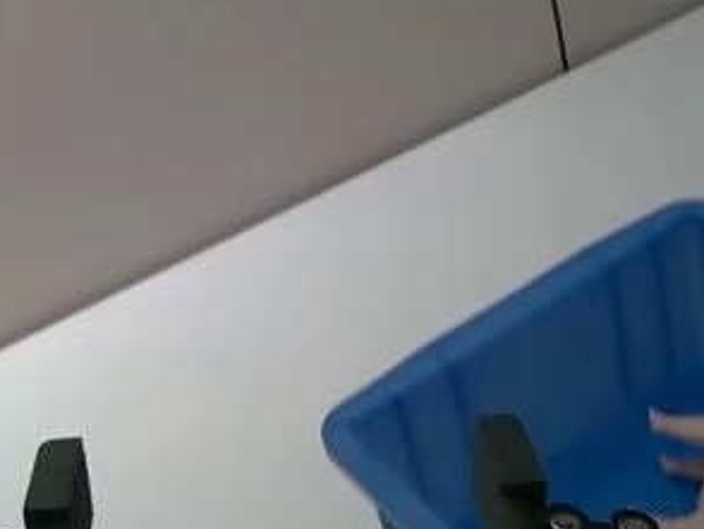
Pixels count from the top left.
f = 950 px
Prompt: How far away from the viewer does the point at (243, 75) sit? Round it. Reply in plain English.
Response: It's roughly 55 cm from the lens.

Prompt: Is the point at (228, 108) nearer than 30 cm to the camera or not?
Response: no

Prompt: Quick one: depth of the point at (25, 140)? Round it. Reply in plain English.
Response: Estimated at 50 cm.

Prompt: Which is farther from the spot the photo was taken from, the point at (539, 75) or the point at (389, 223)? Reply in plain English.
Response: My answer is the point at (539, 75).

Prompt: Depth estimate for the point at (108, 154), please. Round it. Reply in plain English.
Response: The camera is 52 cm from the point at (108, 154).

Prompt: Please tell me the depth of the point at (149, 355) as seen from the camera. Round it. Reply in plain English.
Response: The depth is 49 cm.

